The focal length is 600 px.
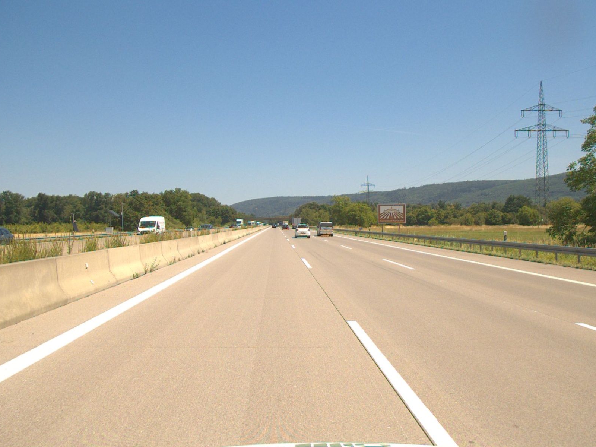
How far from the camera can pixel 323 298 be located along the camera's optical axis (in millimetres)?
12643

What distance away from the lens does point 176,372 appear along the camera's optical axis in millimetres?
6309

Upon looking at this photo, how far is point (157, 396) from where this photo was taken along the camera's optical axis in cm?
540

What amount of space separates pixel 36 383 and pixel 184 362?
151 centimetres

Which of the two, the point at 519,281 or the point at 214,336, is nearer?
the point at 214,336

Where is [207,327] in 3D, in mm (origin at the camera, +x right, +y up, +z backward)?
(-1353, -1485, -9065)

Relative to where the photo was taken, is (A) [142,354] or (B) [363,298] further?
(B) [363,298]

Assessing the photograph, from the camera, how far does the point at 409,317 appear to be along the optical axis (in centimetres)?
1040

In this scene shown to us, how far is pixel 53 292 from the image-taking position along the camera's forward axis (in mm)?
10900

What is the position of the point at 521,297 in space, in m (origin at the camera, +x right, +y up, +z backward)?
(4.95, -1.57, -13.23)

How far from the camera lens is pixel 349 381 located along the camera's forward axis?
5937 mm

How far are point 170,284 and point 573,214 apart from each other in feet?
115

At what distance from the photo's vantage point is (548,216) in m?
40.4

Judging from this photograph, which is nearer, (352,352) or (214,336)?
(352,352)

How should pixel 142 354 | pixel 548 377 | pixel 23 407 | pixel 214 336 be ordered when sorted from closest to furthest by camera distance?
1. pixel 23 407
2. pixel 548 377
3. pixel 142 354
4. pixel 214 336

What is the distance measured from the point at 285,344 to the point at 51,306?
489 cm

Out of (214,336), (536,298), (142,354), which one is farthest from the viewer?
(536,298)

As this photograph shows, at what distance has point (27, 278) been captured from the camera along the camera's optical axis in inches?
393

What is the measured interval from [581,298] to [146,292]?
964 centimetres

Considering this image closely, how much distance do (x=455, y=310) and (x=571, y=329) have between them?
7.68 feet

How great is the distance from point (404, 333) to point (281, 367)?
274 cm

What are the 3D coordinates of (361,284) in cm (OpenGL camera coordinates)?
(165, -153, -1573)

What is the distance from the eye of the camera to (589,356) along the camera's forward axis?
7221 millimetres
